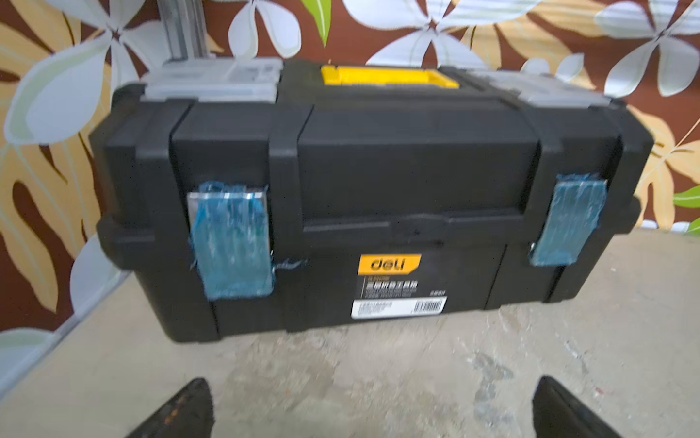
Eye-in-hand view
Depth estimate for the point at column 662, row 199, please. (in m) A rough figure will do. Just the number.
0.45
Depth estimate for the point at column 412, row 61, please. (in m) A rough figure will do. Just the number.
0.43
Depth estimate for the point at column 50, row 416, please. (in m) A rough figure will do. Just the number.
0.24
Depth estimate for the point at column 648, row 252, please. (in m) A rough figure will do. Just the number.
0.39
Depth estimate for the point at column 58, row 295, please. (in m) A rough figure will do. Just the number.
0.34
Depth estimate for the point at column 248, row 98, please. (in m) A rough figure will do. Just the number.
0.21
